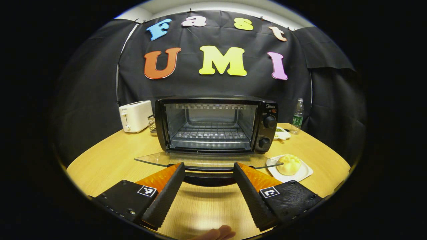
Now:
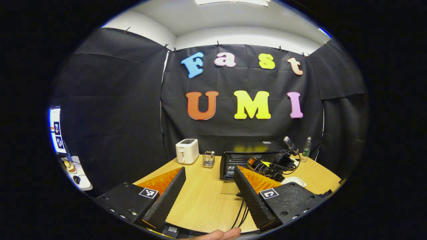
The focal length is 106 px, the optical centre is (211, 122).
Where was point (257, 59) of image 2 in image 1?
[232, 21]
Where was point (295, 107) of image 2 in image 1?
[278, 67]
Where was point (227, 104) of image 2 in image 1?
[191, 59]
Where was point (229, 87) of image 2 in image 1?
[195, 43]
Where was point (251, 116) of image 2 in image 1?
[221, 72]
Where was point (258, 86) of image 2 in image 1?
[231, 43]
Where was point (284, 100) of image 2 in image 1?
[263, 59]
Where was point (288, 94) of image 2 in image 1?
[268, 53]
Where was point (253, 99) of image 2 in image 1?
[223, 54]
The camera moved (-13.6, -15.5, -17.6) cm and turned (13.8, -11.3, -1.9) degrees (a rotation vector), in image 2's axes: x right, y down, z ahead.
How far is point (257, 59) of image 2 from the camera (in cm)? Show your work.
Match in image 1: (232, 21)
Lens distortion: too large to triangulate
Estimated depth ≈ 86.0 cm
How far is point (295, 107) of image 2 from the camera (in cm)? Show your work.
Match in image 1: (278, 67)
Lens distortion: too large to triangulate
Estimated depth ≈ 76.3 cm
